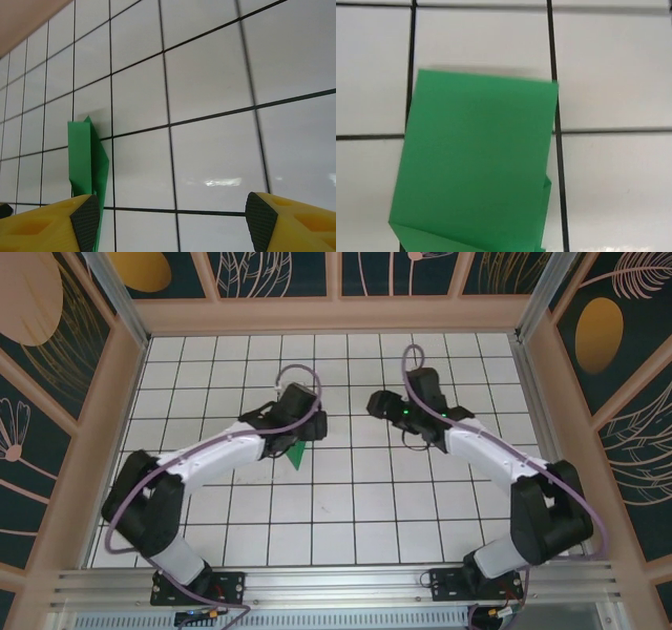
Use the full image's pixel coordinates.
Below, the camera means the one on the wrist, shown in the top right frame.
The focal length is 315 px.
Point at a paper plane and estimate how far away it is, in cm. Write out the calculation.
Location: (475, 216)
Edge pixels: (392, 208), (545, 222)
Size in pixels = sqrt((545 - 392)^2 + (222 - 208)^2) = 154 px
Real size ≈ 9.5 cm
Depth = focal length * real size / size in pixels = 315 * 9.5 / 154 = 19.4 cm
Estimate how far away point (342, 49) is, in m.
0.213
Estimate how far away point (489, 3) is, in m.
0.233
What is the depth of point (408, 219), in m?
0.191
